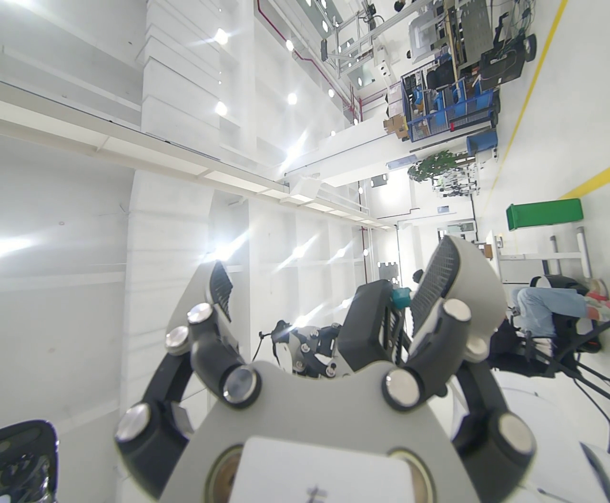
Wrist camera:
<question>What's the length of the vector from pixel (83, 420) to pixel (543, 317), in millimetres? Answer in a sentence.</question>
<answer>Between pixel (83, 420) and pixel (543, 317), the distance is 6427 millimetres.</answer>
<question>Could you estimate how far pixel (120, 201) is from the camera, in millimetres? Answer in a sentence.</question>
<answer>Pixel (120, 201) lies at roughly 4006 millimetres from the camera.</answer>
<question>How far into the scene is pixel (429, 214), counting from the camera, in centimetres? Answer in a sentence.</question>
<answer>Looking through the camera, pixel (429, 214) is about 721.4 centimetres away.</answer>
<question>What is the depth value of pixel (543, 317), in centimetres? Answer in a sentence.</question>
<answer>The z-distance from the camera to pixel (543, 317) is 155.1 centimetres.</answer>
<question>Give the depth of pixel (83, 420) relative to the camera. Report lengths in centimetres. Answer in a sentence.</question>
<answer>Pixel (83, 420) lies at roughly 348.8 centimetres from the camera.</answer>
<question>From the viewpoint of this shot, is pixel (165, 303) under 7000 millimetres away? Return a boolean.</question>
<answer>True</answer>
